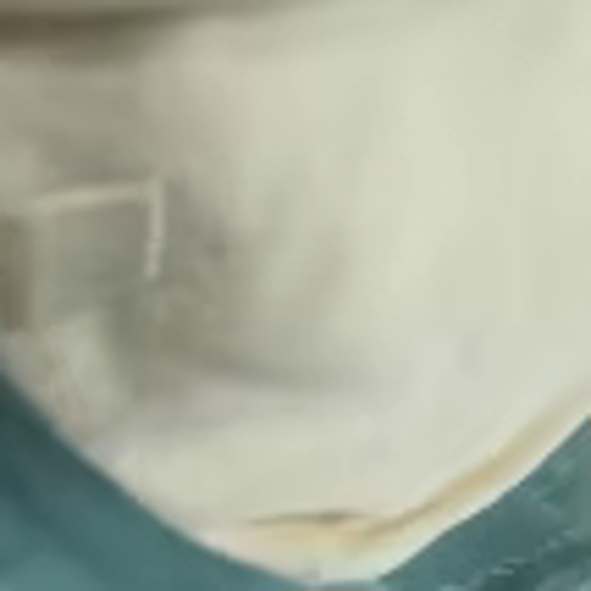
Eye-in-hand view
farther of the point at (x=405, y=80) and the point at (x=588, y=113) - the point at (x=588, y=113)
range to the point at (x=218, y=516) - 20.0 cm
direct distance the point at (x=588, y=113)–the point at (x=521, y=46) - 3.0 cm
